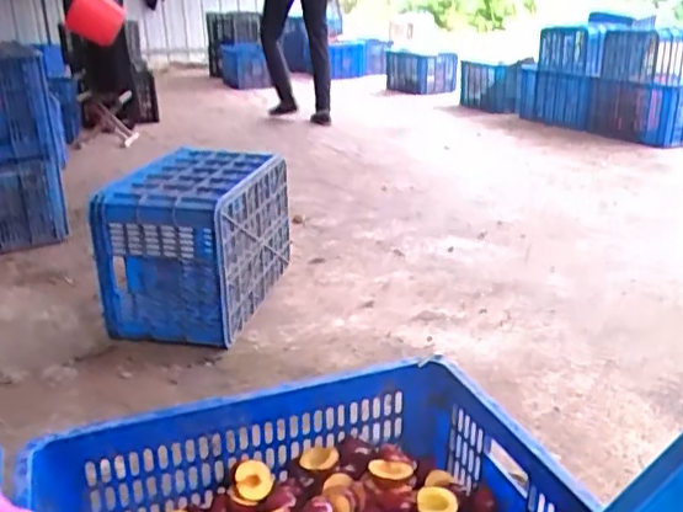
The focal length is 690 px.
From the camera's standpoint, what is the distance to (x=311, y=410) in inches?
34.99

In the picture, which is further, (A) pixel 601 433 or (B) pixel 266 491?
(A) pixel 601 433

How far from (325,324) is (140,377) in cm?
45.8

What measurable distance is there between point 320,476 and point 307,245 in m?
1.517

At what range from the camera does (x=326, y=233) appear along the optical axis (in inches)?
91.49

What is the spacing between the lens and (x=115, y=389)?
4.774ft

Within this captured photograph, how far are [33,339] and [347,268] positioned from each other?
2.872 feet

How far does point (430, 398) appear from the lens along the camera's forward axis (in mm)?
910

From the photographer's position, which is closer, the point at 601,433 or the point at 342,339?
the point at 601,433

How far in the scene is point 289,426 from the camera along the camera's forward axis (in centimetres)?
89.2

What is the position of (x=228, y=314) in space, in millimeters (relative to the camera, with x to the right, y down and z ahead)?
(-262, 135, 1588)

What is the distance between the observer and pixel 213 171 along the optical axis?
1763 mm

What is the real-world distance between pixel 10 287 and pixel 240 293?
0.735 metres

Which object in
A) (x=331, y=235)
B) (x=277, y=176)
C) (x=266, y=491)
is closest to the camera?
(x=266, y=491)

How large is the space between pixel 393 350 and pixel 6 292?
109.4 centimetres

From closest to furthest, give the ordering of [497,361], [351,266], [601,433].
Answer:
1. [601,433]
2. [497,361]
3. [351,266]

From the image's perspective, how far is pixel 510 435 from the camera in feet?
2.620

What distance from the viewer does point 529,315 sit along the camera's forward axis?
1750 millimetres

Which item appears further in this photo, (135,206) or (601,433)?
(135,206)

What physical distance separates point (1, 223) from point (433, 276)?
1.371 metres

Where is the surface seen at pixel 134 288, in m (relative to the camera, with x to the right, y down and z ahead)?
(-0.476, 0.075, 1.582)

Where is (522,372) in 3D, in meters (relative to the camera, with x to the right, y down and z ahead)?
(0.391, 0.251, 1.483)

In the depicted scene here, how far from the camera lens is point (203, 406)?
0.826 metres
